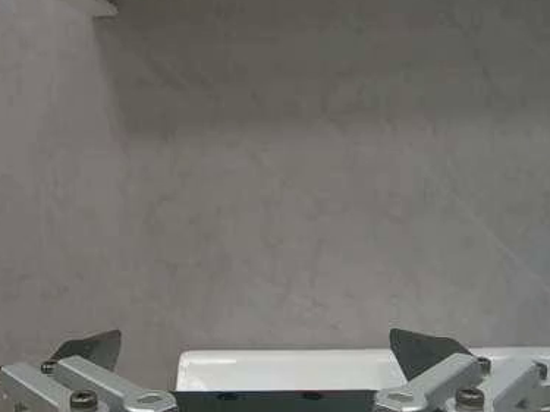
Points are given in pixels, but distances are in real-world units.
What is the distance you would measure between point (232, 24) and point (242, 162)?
139 mm

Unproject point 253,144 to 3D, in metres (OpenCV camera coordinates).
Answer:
(-0.023, -0.063, 0.594)

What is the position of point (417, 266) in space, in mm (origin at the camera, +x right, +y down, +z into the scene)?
(146, 62, 609)

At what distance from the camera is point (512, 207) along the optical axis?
0.597m

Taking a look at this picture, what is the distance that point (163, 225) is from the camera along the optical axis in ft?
2.007

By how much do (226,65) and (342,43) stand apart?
11.7cm

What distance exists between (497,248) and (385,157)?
148 mm

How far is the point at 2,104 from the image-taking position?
599mm

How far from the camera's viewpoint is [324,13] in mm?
571

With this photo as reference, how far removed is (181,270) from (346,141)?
222 mm

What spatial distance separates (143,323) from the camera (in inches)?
24.85

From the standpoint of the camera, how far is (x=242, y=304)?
2.043ft

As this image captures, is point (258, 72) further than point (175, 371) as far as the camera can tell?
No

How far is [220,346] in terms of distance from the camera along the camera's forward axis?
2.070 feet

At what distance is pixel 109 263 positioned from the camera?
62.2 centimetres

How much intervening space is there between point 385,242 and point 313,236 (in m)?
0.074

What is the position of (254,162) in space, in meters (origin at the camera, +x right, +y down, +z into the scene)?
(-0.022, -0.046, 0.597)

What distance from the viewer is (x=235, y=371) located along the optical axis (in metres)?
0.602

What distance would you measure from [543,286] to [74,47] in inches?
21.37
